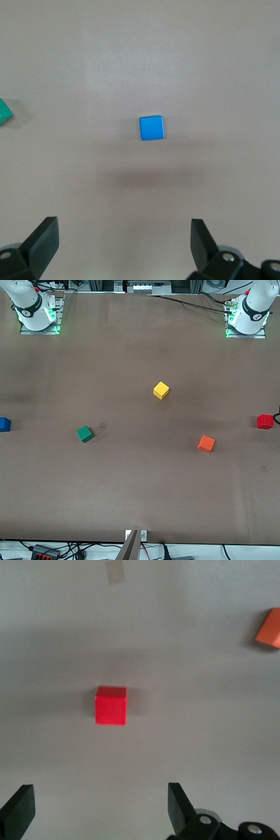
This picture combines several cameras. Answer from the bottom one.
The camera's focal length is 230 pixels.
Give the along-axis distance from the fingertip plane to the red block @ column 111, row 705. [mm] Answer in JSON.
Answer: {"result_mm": 189}
